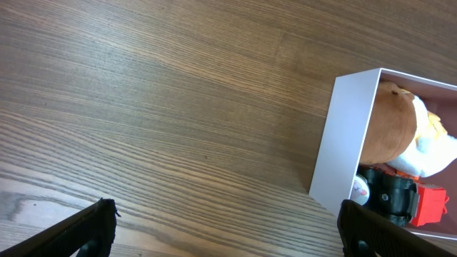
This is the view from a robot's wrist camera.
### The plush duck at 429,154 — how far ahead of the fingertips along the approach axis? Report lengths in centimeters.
Approx. 19.3cm.

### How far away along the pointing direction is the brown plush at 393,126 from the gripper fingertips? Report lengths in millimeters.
Approx. 183mm.

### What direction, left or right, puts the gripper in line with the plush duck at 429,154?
Right.

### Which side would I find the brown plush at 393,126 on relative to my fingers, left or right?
Right.

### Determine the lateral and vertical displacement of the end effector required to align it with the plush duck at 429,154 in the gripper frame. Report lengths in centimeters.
Right 27.2cm, down 9.5cm.

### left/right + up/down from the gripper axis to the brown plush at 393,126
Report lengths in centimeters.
Right 20.0cm, down 4.8cm.

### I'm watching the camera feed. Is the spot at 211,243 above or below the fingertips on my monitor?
Below.

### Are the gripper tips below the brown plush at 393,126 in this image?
Yes.

